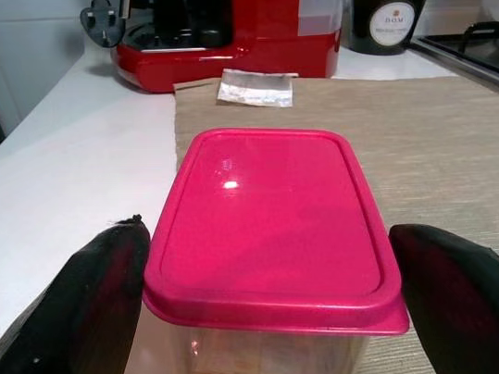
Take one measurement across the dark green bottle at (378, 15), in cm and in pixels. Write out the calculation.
Actual span ≈ 8.7 cm
Endpoints: (351, 15), (418, 15)
Span in the image = 418 − 351 = 67 px
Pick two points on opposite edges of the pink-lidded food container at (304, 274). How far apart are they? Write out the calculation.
Actual span ≈ 5.8 cm
Endpoints: (145, 274), (399, 274)
Span in the image = 399 − 145 = 254 px
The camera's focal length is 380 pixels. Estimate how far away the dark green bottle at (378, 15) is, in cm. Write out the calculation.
Depth = focal length × actual span / span in the image = 380 × 8.7 / 67 = 49.3 cm
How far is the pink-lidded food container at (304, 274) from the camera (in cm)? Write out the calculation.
Depth = focal length × actual span / span in the image = 380 × 5.8 / 254 = 8.7 cm
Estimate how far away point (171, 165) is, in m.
0.277
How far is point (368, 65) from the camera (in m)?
0.487
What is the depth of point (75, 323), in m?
0.061
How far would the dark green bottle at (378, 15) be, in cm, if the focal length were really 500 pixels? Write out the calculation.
Depth = focal length × actual span / span in the image = 500 × 8.7 / 67 = 64.9 cm
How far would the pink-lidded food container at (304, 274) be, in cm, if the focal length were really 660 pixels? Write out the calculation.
Depth = focal length × actual span / span in the image = 660 × 5.8 / 254 = 15.1 cm
